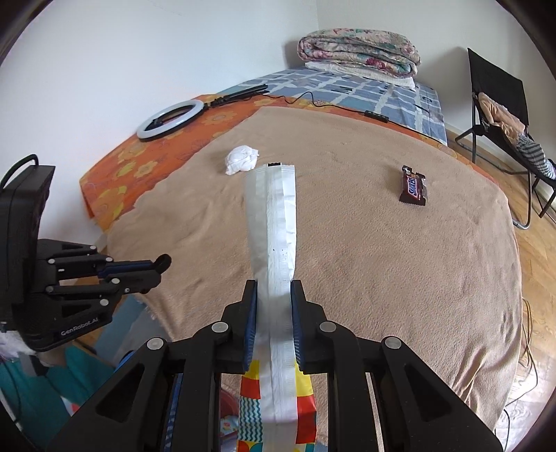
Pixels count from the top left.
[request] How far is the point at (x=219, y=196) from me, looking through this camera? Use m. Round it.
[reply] 0.30
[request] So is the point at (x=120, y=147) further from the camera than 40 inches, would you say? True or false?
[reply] False
